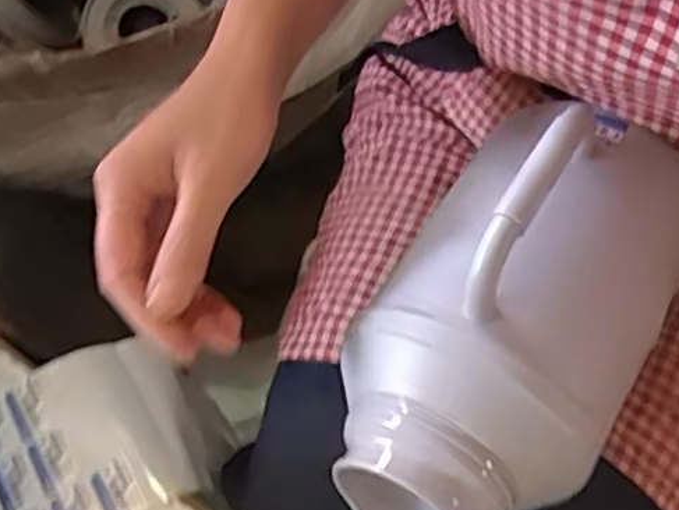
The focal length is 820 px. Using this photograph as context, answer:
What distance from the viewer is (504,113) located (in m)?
0.48

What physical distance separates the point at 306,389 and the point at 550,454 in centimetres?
15.9

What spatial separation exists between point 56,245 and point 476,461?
3.163 feet

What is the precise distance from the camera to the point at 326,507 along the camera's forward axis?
0.45 m

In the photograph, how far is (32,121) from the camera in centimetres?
73.2

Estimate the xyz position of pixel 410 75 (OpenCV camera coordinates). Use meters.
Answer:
(0.049, -0.124, 0.565)

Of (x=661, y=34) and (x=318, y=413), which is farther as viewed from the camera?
(x=318, y=413)

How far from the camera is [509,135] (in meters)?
0.45

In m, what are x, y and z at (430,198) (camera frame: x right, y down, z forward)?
(0.058, -0.036, 0.519)

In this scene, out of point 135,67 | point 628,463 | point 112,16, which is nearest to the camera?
point 628,463

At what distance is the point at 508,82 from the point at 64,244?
88.0 cm

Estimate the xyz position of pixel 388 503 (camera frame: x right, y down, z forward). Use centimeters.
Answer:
(2.3, 11.9, 38.6)

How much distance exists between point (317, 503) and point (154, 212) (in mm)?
189

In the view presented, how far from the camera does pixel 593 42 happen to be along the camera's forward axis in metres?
0.34

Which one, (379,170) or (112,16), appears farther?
(112,16)

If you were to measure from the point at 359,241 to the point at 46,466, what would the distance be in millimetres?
223

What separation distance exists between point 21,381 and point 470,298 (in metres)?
0.28

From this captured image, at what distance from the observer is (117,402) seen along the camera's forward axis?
1.554ft

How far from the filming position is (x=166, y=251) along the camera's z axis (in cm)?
36.0

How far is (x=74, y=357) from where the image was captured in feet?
1.59

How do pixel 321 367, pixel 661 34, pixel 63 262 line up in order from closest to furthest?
pixel 661 34, pixel 321 367, pixel 63 262

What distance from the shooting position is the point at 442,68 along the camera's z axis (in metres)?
0.52
